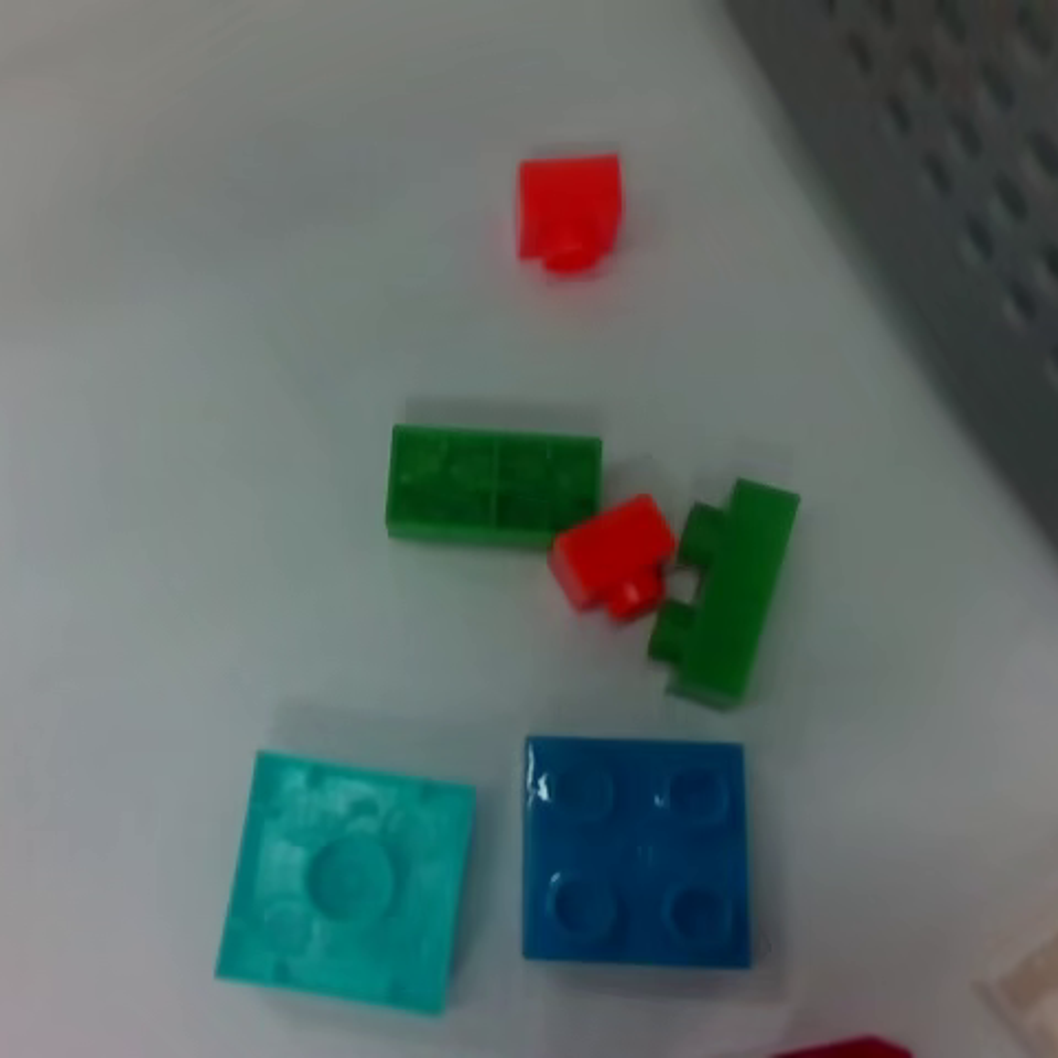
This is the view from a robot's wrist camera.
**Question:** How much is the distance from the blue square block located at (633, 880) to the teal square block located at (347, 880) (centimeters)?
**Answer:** About 4.0 centimeters, straight-line.

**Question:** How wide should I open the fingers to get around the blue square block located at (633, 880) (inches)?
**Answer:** Maybe 1.2 inches.

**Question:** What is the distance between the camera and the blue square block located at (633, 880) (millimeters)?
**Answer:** Around 185 millimeters.

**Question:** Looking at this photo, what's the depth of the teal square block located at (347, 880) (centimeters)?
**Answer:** 18.5 centimeters, roughly.

